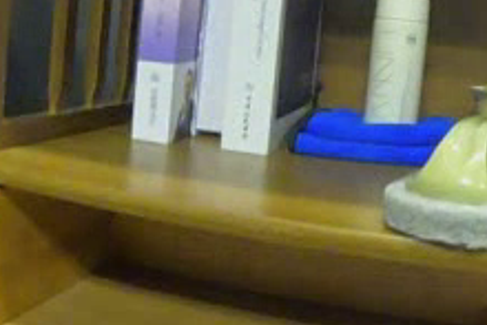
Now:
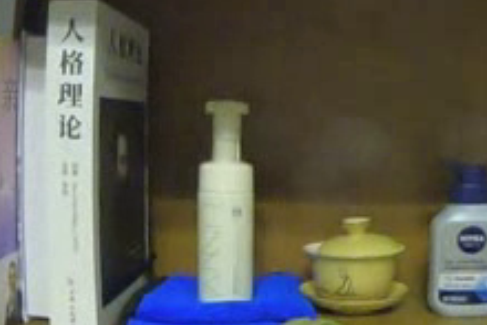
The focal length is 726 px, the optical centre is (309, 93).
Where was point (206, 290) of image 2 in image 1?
[374, 114]
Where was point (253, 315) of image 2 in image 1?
[419, 139]
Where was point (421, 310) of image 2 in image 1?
out of view
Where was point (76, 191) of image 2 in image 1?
out of view
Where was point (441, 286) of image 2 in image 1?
out of view
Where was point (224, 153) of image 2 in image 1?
out of view
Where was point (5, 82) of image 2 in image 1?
out of view
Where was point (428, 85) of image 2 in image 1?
out of view
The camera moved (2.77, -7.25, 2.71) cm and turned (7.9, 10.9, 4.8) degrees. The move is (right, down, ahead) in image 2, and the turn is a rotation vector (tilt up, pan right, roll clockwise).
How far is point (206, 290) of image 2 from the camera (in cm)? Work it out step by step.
In image 1: (374, 114)
Lens distortion: too large to triangulate
Estimated depth ≈ 54.6 cm
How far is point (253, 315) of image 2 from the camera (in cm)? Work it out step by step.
In image 1: (419, 139)
Lens distortion: too large to triangulate
Estimated depth ≈ 49.7 cm
